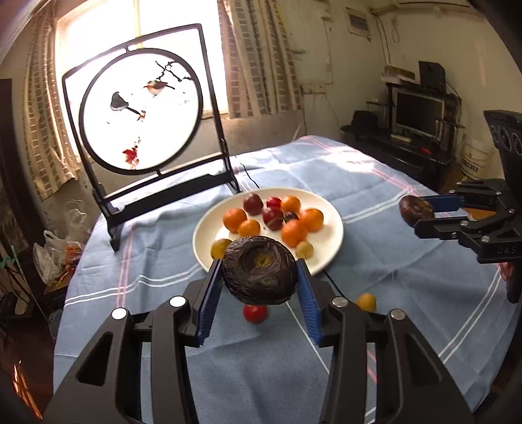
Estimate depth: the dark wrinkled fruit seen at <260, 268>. 0.107 m
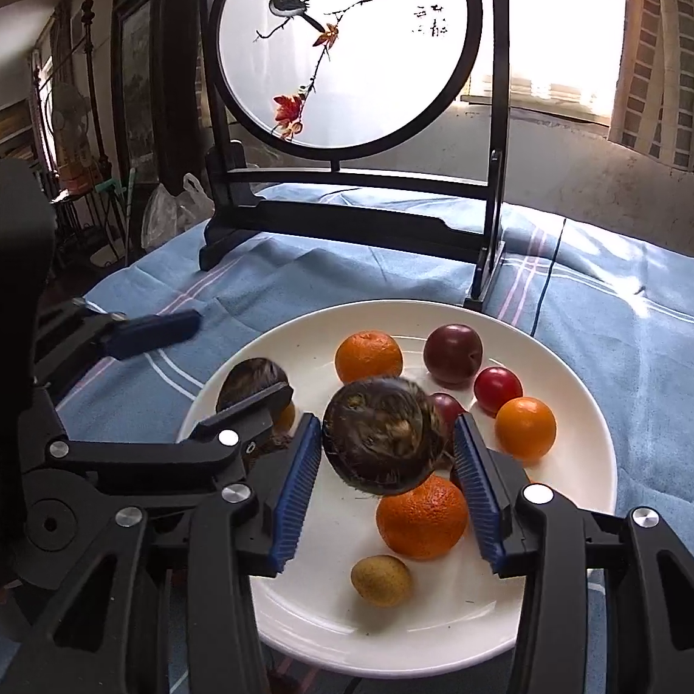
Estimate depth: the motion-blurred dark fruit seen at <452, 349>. 0.248 m
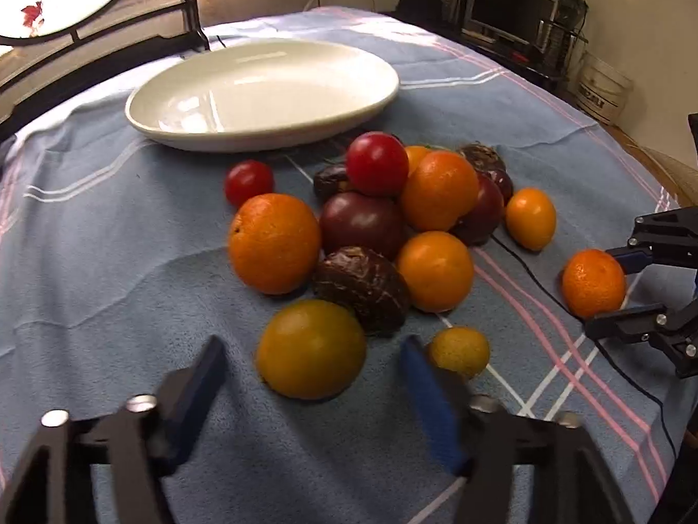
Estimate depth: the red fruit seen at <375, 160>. 0.131 m
